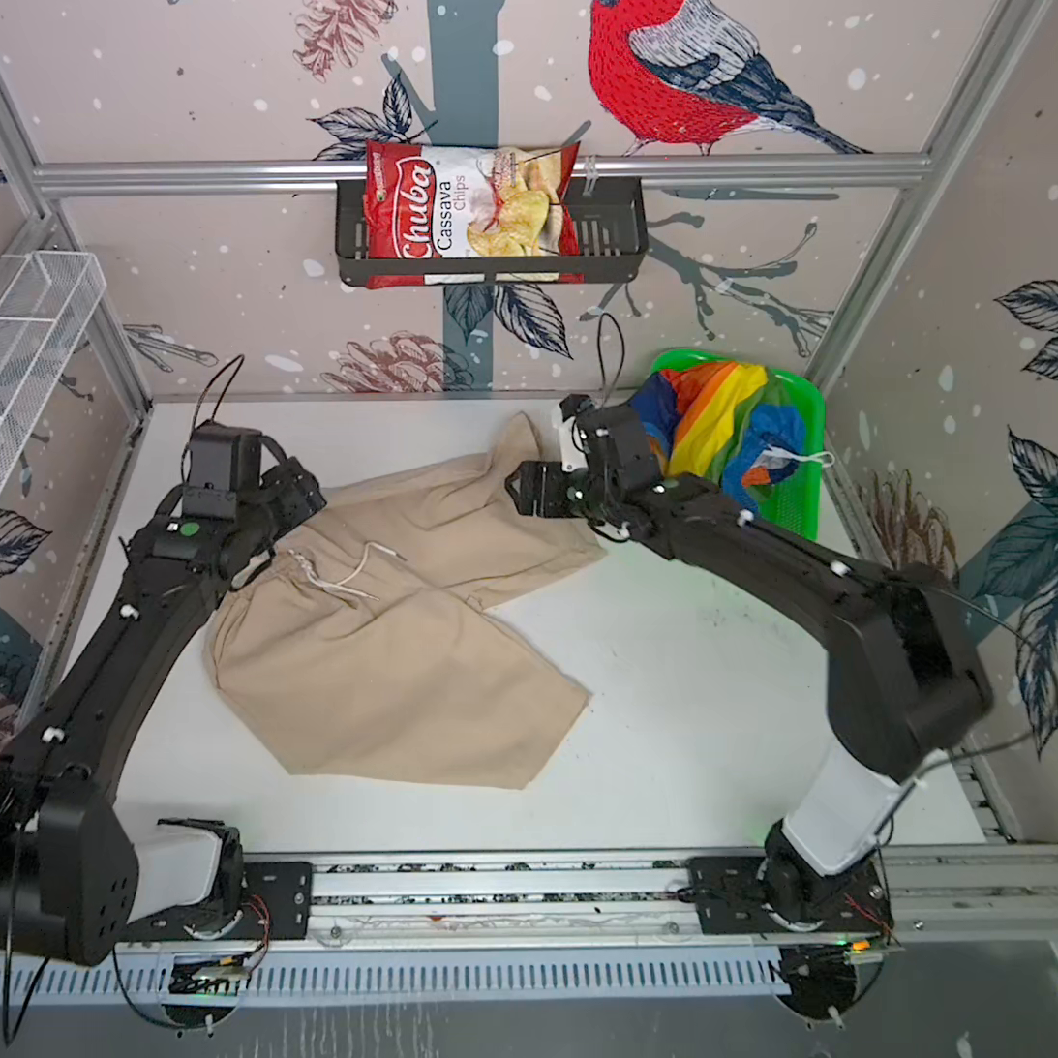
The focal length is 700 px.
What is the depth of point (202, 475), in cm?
62.7
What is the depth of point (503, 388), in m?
1.281
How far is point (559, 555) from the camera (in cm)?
102.0
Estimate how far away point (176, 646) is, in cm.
53.1
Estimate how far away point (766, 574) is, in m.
0.567
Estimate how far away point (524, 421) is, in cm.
110.6
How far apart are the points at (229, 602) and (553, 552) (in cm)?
45.8
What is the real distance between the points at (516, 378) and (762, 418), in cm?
41.6
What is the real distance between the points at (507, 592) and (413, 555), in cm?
14.8
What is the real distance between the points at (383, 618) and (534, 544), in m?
0.252
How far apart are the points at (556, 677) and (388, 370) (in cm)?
61.8
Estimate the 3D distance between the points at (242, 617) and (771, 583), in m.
0.661
